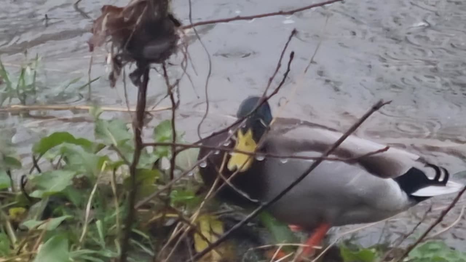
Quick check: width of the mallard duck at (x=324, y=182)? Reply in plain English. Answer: Around 0.20 meters across.
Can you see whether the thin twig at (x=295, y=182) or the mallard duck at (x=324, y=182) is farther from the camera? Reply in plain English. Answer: The mallard duck is the more distant one.
